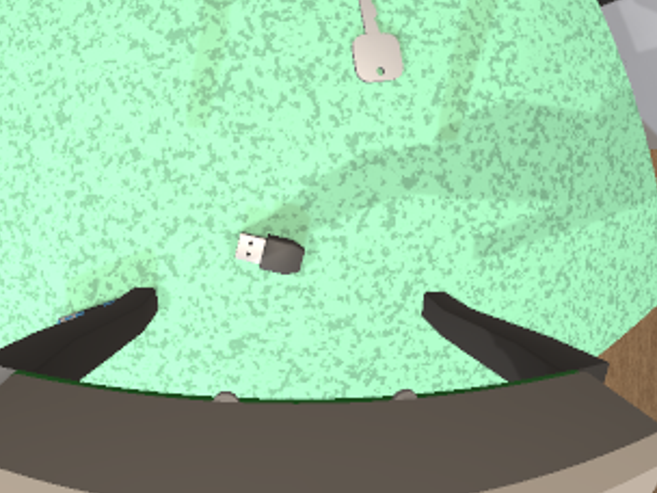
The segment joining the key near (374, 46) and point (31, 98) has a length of 172mm.
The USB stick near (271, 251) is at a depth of 185mm.
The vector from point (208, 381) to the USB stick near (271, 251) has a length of 81mm.
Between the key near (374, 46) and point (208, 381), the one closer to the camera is the key near (374, 46).
